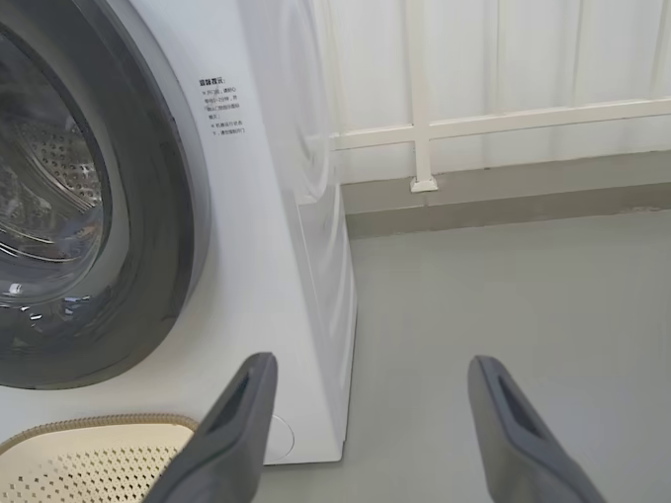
How far back from the lens is the white railing located at (616, 111)? Tell me briefly.
Answer: The estimated depth of the white railing located at (616, 111) from the camera is 44.5 in.
Find the distance between the surface at (317, 233) and the camera. Tell me briefly.
Answer: The surface at (317, 233) appears at a camera distance of 23.0 in.
Please tell me the depth of the surface at (194, 157) as seen from the camera. Tell me briefly.
Answer: The surface at (194, 157) sits 16.2 in from the camera.
